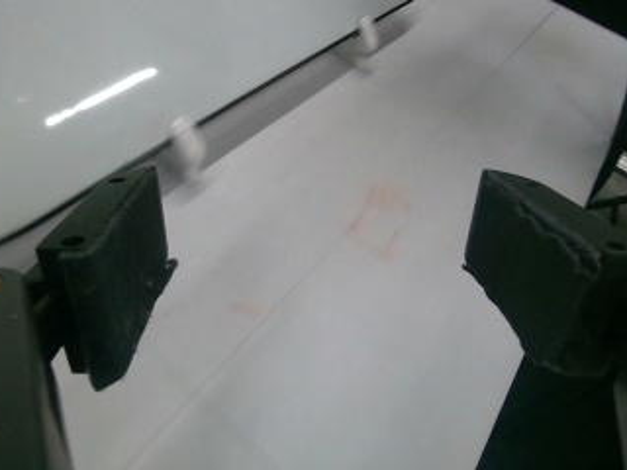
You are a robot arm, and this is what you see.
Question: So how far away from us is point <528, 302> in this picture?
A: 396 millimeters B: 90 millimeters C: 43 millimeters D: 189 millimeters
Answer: B

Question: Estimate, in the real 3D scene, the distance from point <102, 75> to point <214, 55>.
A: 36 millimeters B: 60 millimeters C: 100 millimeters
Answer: B

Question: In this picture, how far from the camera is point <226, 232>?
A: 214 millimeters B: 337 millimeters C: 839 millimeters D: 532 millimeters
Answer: A

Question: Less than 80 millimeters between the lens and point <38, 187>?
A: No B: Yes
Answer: A

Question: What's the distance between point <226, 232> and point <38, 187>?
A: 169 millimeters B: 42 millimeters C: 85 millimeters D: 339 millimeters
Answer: C

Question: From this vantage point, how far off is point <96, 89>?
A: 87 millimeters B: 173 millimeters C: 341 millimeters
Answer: B

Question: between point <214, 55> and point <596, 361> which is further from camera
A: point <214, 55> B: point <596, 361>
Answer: A

